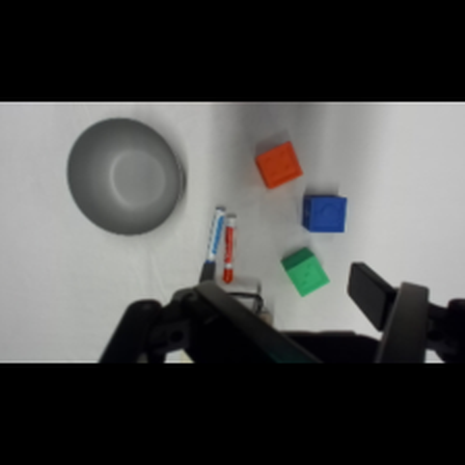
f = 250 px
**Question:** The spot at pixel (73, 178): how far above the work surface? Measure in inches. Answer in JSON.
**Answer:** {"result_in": 2.1}

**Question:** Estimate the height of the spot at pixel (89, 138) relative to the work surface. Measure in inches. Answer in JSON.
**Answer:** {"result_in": 1.9}

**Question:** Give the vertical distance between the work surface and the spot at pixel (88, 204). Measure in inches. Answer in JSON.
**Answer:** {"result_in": 1.8}

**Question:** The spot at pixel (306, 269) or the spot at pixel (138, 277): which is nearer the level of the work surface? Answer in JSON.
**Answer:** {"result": "spot at pixel (138, 277)"}

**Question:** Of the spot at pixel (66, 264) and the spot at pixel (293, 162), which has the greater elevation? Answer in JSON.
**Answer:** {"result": "spot at pixel (293, 162)"}

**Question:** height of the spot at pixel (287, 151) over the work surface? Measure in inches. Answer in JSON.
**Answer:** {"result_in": 1.9}

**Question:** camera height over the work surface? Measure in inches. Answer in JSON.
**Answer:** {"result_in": 17.5}

